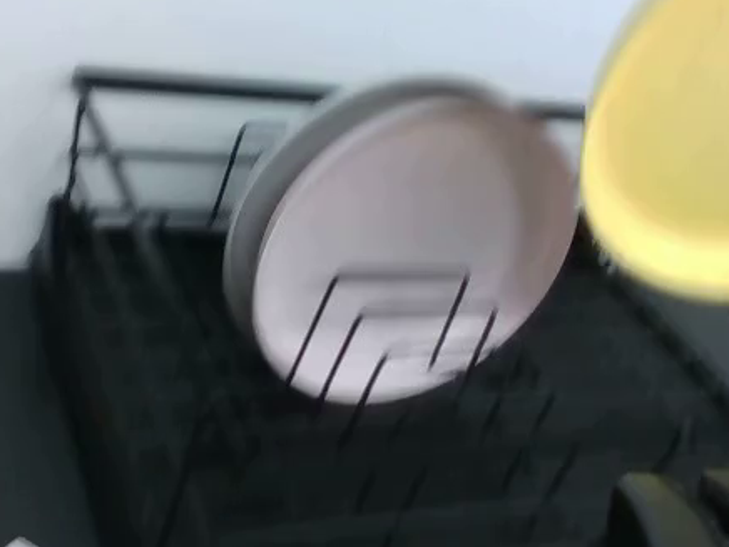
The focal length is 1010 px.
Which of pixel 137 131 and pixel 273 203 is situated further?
pixel 137 131

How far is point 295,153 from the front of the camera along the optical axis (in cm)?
49.1

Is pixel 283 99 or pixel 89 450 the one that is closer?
pixel 89 450

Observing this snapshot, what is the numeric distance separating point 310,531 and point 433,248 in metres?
0.168

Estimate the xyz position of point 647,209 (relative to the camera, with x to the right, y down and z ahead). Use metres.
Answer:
(0.113, -0.025, 0.416)

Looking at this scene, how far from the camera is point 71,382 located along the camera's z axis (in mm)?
529

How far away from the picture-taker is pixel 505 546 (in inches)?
20.92

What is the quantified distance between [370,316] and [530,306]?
0.322ft

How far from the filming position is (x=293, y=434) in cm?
54.1

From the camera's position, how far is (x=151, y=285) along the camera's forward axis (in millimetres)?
616

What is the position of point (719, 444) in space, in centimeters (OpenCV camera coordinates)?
(22.8, 11.0, 67.1)

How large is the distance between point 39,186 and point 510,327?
0.295m

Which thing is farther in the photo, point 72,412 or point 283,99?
point 283,99

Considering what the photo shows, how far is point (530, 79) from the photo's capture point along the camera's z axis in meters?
0.713

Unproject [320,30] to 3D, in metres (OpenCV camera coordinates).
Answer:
(-0.027, -0.148, 0.619)

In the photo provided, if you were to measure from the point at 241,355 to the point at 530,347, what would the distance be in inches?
8.31

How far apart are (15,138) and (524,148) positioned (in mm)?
287

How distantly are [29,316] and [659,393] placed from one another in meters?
0.410

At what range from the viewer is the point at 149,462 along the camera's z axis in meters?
0.493

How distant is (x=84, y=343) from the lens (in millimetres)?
534

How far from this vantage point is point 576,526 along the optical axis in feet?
1.837
